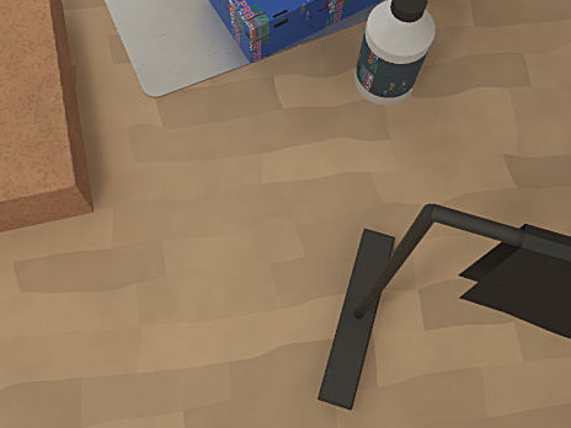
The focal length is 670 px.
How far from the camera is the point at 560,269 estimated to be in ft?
1.15

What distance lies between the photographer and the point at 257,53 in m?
0.69

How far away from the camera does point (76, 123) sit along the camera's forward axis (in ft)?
2.12

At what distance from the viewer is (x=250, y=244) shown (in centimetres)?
63.5

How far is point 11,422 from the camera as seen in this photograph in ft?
1.89

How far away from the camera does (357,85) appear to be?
690 millimetres

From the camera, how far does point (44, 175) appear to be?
1.891ft

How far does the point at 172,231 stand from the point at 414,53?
27.7 cm

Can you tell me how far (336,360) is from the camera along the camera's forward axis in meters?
0.59

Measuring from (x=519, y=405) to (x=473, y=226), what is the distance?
31.8cm

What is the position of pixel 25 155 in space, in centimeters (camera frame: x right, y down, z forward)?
(-22.6, -5.1, 58.2)

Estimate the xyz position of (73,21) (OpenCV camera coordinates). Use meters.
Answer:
(-0.227, -0.206, 0.710)
